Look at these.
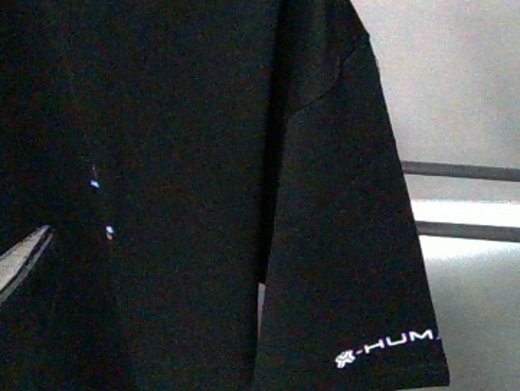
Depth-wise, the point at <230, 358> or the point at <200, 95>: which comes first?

The point at <200, 95>

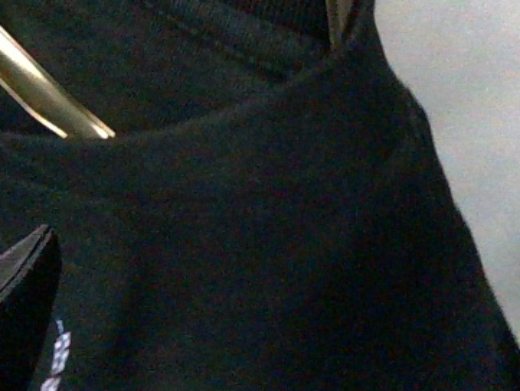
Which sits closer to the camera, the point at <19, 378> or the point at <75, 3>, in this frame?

The point at <19, 378>

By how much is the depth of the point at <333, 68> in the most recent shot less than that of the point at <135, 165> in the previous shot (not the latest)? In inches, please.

8.4 inches

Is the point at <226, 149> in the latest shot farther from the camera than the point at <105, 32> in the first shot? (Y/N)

N

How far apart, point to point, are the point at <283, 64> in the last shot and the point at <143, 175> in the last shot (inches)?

1.4 inches

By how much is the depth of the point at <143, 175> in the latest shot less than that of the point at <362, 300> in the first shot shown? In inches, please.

9.4 inches

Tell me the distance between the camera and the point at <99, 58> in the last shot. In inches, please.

4.7 inches

